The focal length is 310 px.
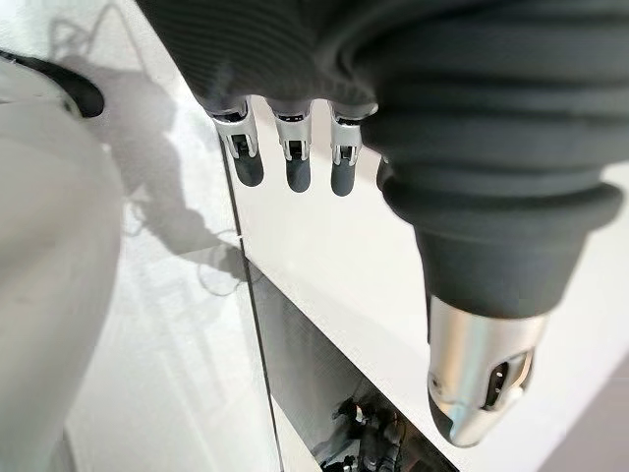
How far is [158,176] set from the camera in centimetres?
56.0

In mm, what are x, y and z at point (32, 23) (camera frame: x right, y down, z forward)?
(-386, -309, 404)

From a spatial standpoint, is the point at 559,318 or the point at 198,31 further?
the point at 559,318

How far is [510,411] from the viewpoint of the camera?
245 millimetres

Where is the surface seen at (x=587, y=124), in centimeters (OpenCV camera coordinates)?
(3.9, -1.9, 4.4)

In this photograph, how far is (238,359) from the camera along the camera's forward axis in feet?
2.77

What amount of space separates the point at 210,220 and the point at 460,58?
647 mm

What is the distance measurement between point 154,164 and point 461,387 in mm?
603

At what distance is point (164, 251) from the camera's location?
0.63 m

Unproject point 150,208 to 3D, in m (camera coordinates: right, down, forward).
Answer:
(-0.318, -0.082, 0.580)

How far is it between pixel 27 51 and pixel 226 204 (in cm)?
35.2

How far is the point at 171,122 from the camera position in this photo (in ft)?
1.74

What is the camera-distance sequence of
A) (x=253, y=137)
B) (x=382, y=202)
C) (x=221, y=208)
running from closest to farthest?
(x=253, y=137)
(x=382, y=202)
(x=221, y=208)

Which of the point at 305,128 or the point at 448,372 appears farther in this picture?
the point at 305,128

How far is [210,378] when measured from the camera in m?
0.83

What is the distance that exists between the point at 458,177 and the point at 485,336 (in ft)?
0.12

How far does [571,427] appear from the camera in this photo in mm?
208

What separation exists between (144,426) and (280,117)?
37.44 inches

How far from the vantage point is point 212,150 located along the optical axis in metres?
0.58

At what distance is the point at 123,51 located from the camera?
17.99 inches

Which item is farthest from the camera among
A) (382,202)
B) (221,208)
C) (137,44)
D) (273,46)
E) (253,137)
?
(221,208)

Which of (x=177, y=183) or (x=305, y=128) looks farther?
(x=177, y=183)
